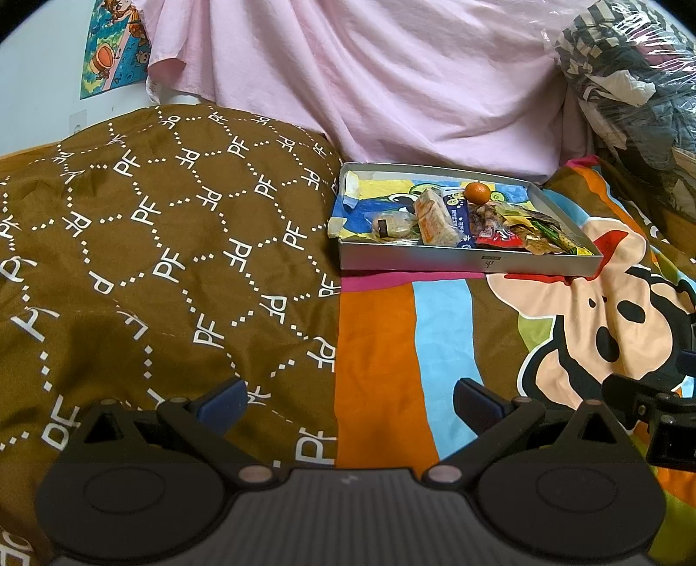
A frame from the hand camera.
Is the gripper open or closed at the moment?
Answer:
It's open
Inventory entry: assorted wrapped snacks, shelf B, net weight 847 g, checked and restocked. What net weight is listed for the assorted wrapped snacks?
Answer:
847 g
hey which is further back, the shallow grey tray at pixel (417,260) or the small orange at pixel (477,192)
Answer:
The small orange is the more distant one.
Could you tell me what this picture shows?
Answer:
A black gripper faces colourful bedding with a cartoon face on it, where a shallow grey tray holds packaged snacks and a round orange fruit in front of a draped pink cloth.
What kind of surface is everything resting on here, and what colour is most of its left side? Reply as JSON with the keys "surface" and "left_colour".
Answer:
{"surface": "patterned fabric bedding", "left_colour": "brown"}
